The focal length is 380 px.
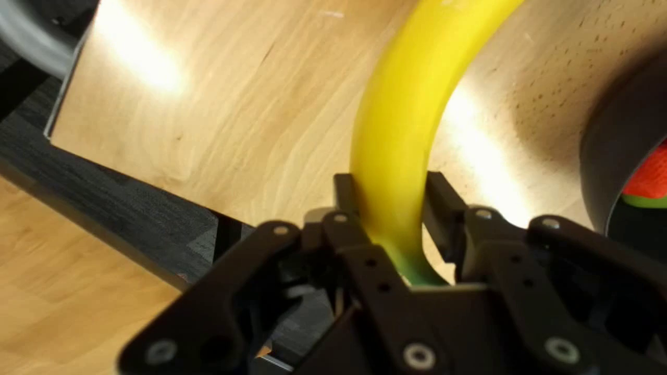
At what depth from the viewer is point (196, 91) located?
20.5 cm

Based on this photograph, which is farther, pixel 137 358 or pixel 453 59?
pixel 453 59

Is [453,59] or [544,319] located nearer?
[544,319]

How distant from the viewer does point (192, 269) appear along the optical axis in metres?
1.564

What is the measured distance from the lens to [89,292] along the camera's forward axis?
1.703 ft

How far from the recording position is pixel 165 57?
0.192 metres

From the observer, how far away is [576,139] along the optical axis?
0.851 ft

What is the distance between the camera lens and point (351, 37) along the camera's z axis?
197 millimetres

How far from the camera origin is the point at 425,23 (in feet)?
0.418

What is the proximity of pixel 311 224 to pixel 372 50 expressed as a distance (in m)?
0.117

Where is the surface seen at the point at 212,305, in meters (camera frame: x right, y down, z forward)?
(-0.028, 0.026, 0.087)

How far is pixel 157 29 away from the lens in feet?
0.601

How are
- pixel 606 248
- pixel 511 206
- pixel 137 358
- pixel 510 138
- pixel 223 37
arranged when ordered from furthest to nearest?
pixel 511 206 > pixel 510 138 > pixel 223 37 > pixel 606 248 > pixel 137 358

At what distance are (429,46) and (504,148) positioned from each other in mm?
154

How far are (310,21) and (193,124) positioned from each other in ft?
0.285

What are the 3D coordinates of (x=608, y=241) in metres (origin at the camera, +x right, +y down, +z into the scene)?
(0.080, 0.015, 0.112)

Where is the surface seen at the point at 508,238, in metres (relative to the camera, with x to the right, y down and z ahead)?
(0.052, 0.015, 0.114)

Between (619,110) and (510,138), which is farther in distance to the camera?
(510,138)

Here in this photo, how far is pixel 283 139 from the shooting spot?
23.0 centimetres

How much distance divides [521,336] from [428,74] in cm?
8.8

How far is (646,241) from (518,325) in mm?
279

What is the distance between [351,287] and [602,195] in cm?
19.3

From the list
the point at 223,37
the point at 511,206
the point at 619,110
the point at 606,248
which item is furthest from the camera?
the point at 511,206
